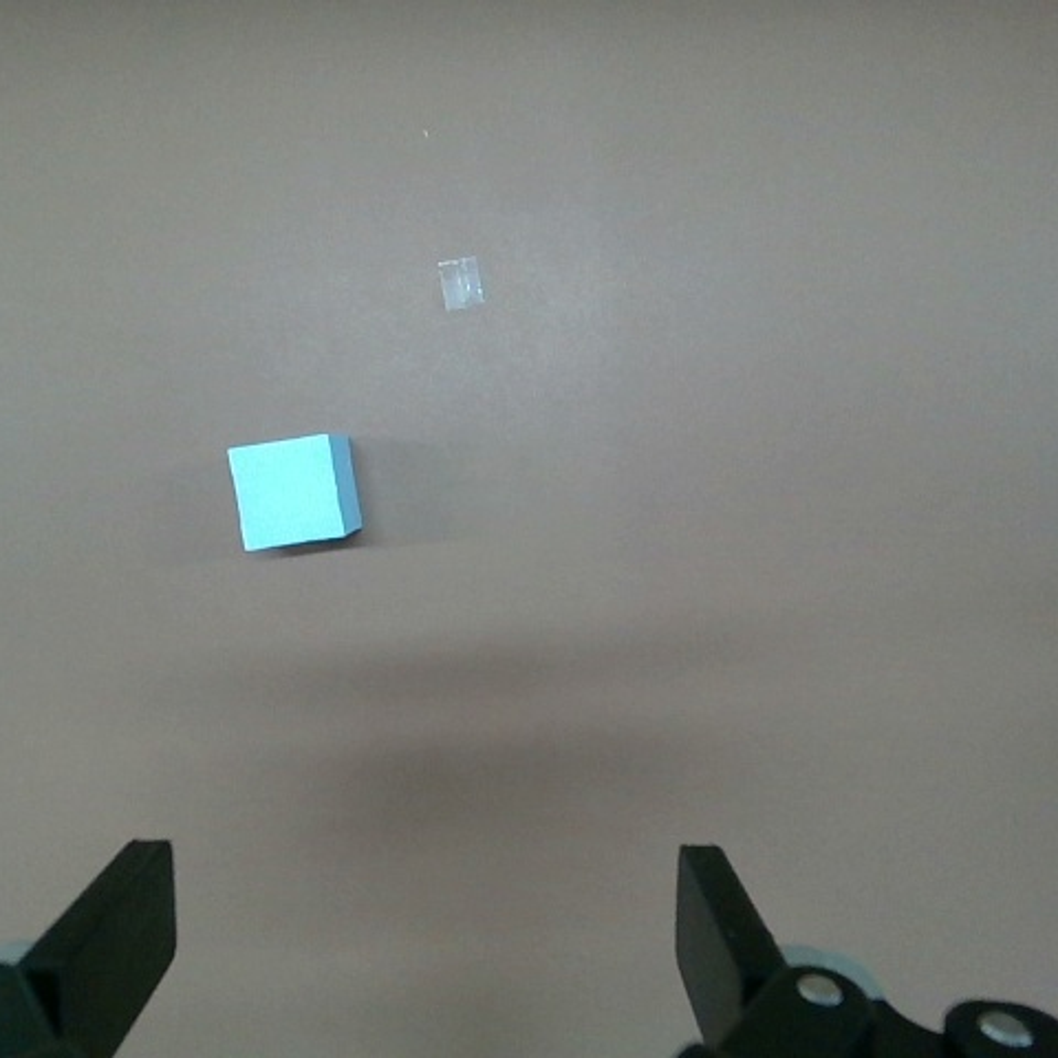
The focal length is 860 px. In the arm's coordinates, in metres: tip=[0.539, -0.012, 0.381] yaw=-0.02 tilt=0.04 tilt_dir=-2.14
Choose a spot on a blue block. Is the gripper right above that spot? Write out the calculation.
Blue block: at (296, 488)
Where the gripper would land: (479, 562)
Offset right in the picture: about -0.104 m
Offset up in the picture: about 0.054 m
Picture right, in the arm's axes = (cos(yaw), sin(yaw)) = (cos(-0.02), sin(-0.02)) = (1.000, -0.020)
Picture up, in the arm's axes = (-sin(yaw), cos(yaw)) = (0.020, 1.000)
Move = offset right * picture right + offset up * picture up = -0.104 * (1.000, -0.020) + 0.054 * (0.020, 1.000) = (-0.103, 0.056) m
New position = tip + move = (0.539, -0.012) + (-0.103, 0.056) = (0.436, 0.044) m
Length of the move = sqrt((-0.103)^2 + 0.056^2) = 0.117 m
Lined up (within 0.02 m)? 0.117 >= 0.02, so no
